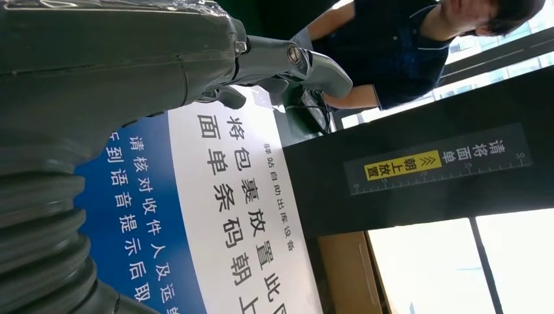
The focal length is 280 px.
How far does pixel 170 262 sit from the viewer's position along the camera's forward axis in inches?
9.64

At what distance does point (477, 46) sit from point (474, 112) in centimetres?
332.1

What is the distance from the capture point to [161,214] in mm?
250

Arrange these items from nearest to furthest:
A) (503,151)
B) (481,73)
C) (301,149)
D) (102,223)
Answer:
(102,223) → (503,151) → (301,149) → (481,73)

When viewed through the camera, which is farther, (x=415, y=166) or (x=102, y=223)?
(x=415, y=166)

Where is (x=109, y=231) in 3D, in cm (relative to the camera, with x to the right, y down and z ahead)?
(-12.5, 5.3, 20.7)

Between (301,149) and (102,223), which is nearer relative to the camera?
(102,223)

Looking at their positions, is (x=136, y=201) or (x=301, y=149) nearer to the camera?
(x=136, y=201)

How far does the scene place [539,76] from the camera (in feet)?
0.988

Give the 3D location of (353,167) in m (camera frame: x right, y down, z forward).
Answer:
(0.109, 0.012, 0.414)

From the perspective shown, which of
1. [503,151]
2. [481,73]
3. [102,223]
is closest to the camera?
[102,223]

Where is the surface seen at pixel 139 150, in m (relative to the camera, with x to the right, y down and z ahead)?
(-0.123, -0.008, 0.247)

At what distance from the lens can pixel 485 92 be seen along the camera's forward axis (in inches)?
12.91

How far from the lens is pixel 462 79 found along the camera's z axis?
2.939 metres

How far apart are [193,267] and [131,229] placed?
0.237 feet

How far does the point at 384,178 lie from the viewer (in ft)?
1.287

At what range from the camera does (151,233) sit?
0.237 m

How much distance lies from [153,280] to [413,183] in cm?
32.4

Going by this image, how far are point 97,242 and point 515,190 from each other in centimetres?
41.6

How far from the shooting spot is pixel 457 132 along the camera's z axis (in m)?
0.344

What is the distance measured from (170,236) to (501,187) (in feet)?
1.198

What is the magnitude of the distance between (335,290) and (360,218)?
0.590 ft

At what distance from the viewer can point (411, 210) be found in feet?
1.236
